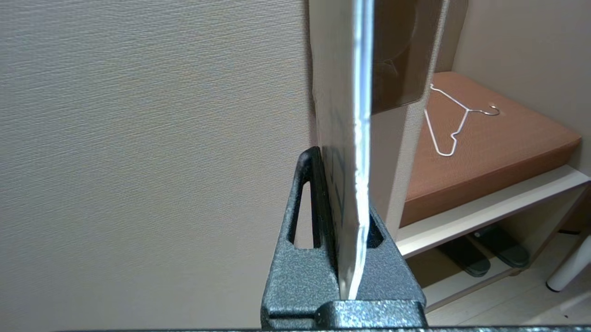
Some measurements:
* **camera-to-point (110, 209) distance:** 19 centimeters
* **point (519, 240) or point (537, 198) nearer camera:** Point (537, 198)
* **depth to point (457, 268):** 93 centimeters
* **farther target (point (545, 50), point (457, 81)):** Point (457, 81)
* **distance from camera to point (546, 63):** 73 centimeters
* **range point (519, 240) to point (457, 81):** 54 centimeters
